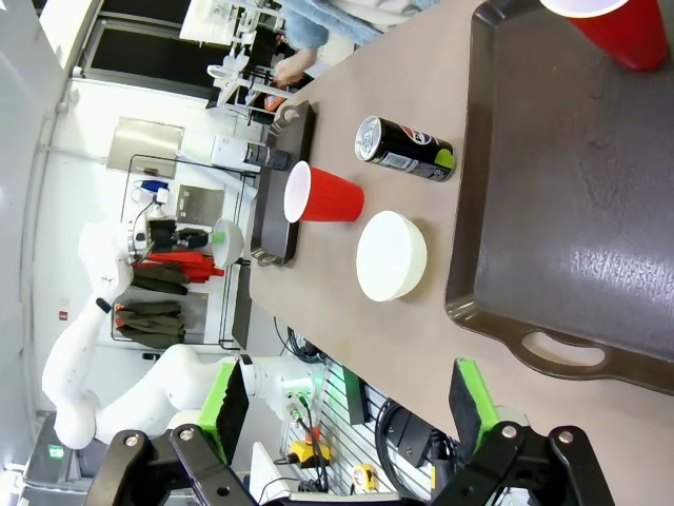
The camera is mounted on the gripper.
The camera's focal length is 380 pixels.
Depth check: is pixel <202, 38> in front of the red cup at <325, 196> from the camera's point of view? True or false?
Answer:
false
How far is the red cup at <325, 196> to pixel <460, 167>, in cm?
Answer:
about 21 centimeters
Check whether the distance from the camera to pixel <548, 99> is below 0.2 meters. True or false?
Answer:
false
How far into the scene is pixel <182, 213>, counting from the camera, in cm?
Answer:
about 372 centimeters
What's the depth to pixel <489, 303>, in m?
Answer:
about 0.37 meters
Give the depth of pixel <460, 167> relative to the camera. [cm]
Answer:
about 43 centimeters
